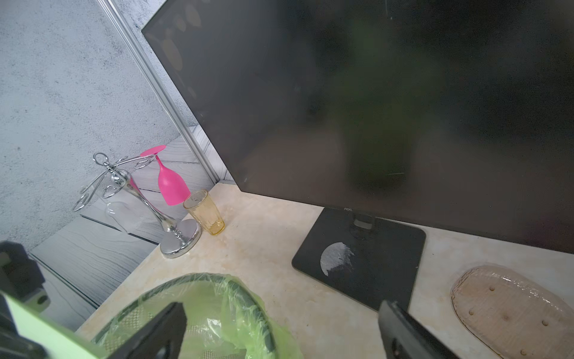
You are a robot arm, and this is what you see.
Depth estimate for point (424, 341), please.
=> 2.6 inches
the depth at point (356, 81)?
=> 8.2 inches
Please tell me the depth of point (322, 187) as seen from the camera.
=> 13.7 inches
